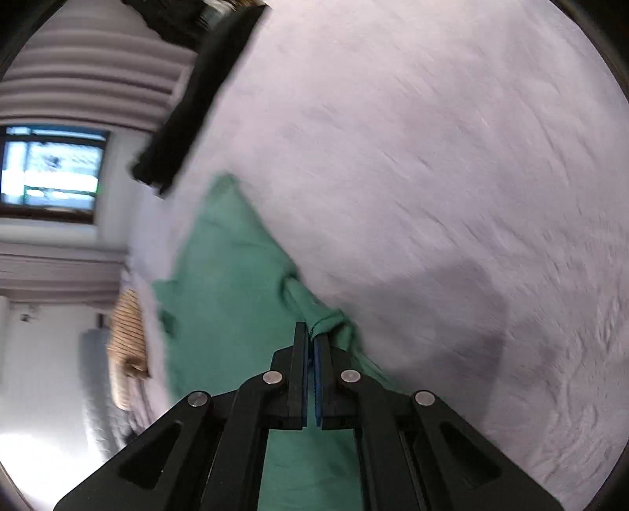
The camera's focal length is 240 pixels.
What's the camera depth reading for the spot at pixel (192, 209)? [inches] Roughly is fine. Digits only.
12
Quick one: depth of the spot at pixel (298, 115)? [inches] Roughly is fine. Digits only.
6
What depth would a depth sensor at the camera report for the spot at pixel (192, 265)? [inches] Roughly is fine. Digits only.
10
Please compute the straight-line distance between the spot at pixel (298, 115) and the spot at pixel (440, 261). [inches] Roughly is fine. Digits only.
6
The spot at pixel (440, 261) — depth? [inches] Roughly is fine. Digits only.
4
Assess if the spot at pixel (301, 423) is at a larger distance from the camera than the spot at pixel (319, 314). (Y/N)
N
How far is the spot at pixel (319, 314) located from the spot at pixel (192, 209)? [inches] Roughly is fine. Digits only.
10
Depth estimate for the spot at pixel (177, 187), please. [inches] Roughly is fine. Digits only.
15
